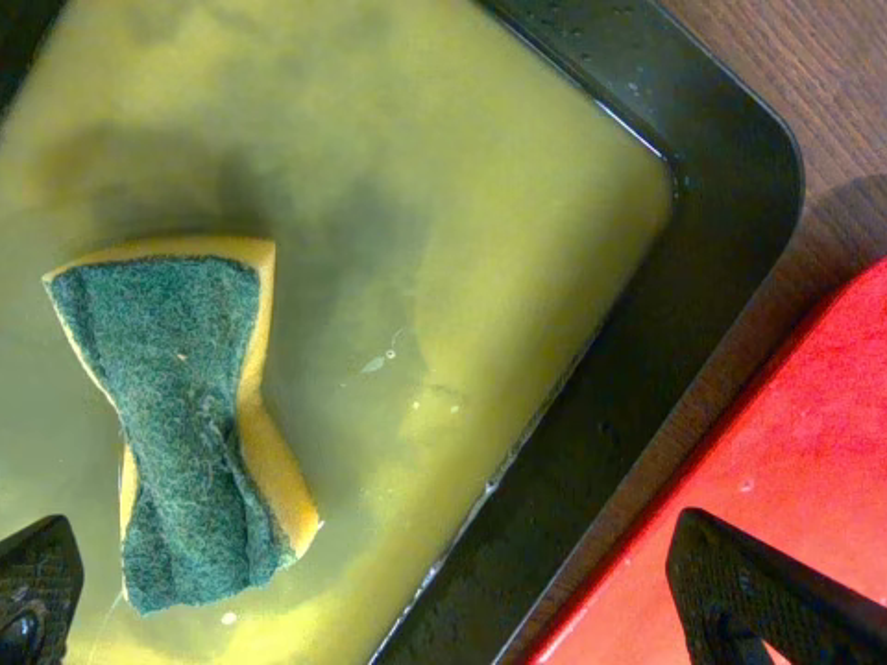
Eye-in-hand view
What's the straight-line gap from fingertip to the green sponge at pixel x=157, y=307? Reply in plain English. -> Straight-line range from the fingertips to the green sponge: 3.1 in.
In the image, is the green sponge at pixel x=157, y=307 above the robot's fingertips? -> Yes.
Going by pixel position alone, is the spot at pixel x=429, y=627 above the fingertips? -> No.
